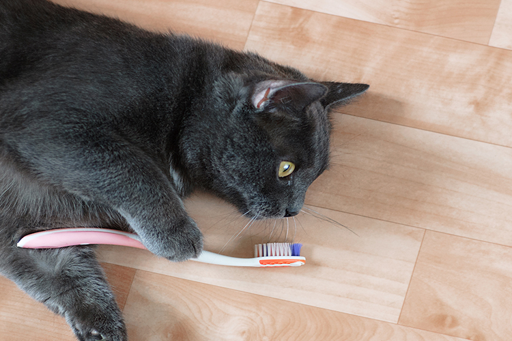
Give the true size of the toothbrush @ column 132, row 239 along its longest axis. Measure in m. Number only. 0.188
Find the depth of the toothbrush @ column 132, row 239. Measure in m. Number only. 0.408
